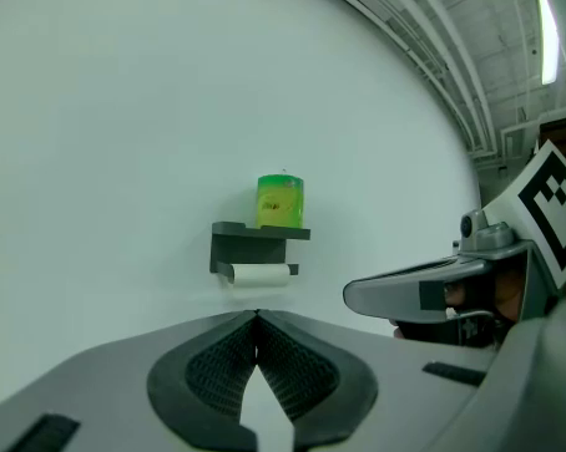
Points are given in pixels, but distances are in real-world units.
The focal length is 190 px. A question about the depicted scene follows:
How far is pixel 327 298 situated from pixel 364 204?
306mm

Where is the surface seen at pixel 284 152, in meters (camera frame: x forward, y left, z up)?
(0.433, -0.007, 0.176)

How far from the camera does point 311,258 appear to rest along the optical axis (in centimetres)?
46.0

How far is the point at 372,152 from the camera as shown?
62.8 centimetres

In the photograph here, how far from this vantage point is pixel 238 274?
0.885 feet

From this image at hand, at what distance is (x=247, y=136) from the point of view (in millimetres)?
384

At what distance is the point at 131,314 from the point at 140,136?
329 millimetres

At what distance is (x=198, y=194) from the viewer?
328 millimetres

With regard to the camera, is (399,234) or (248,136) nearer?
(248,136)

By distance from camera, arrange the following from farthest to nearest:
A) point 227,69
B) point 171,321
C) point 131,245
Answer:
point 227,69 > point 171,321 > point 131,245

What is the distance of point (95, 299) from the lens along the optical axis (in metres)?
0.220

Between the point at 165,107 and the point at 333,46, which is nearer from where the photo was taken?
the point at 165,107

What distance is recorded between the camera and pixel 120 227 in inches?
9.91

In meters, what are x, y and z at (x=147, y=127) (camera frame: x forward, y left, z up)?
(0.275, 0.253, 0.187)

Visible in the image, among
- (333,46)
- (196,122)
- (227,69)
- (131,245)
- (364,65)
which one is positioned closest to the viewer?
(131,245)

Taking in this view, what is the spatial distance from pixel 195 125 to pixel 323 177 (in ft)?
1.114

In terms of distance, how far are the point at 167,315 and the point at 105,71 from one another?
0.522 m

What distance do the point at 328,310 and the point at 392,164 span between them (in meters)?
0.607

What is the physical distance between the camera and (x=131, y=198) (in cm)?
26.3

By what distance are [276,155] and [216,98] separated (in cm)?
18.8

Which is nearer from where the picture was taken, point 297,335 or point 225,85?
point 297,335

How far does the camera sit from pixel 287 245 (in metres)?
0.428

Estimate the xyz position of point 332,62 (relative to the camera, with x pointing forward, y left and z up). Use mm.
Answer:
(572, -207, 615)
